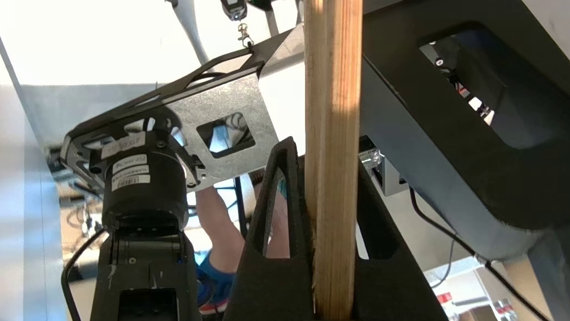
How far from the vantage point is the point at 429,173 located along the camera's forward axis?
0.28m

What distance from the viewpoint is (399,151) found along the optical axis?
0.32 m

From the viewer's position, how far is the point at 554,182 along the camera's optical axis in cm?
21.9

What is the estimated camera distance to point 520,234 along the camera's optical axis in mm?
211

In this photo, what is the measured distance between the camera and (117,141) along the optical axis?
369 mm

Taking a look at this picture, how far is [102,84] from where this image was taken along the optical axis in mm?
1071

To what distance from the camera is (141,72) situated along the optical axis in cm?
107.2

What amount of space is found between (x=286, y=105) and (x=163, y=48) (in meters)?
0.78

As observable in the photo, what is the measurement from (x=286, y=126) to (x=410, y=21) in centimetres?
16.3

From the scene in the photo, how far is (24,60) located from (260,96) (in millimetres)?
901

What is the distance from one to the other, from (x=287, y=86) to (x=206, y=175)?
0.16 meters

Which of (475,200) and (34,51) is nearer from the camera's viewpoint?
(475,200)

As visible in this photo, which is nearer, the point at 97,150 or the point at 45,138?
the point at 97,150

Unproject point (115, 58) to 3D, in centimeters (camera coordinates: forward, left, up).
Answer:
(100.8, 48.7, 29.2)

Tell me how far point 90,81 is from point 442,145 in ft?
3.54

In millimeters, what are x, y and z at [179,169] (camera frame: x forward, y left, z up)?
(382, 114, -10)

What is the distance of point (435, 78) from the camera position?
0.28 meters

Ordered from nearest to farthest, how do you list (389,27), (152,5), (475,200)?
(475,200)
(389,27)
(152,5)

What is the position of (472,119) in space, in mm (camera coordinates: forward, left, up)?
(256, -133, 29)

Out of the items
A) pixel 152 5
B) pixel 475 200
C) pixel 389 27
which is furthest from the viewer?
pixel 152 5

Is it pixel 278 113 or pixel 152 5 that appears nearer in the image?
pixel 278 113

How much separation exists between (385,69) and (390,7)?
81 mm

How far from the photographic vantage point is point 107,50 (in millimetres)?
979
